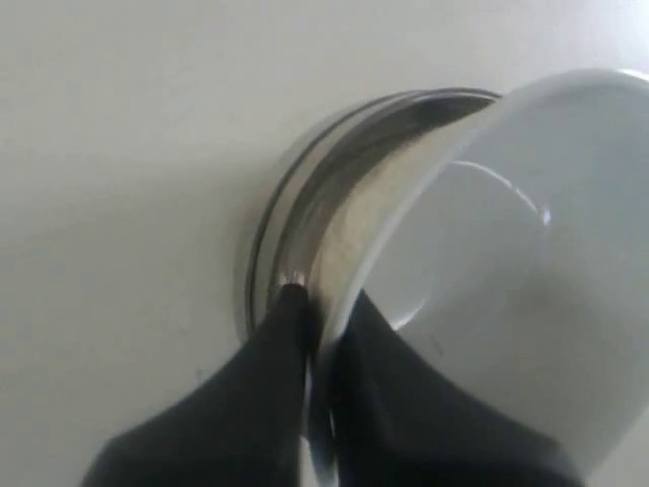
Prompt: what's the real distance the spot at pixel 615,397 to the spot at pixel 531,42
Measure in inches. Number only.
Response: 7.7

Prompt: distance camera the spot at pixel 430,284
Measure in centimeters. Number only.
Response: 17.8

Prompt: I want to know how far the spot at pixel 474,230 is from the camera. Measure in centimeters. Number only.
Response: 17.7

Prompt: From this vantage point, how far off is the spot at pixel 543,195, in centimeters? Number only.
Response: 17.8

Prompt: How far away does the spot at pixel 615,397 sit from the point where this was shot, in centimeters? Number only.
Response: 16.8

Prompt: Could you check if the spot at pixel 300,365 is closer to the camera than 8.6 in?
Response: Yes.

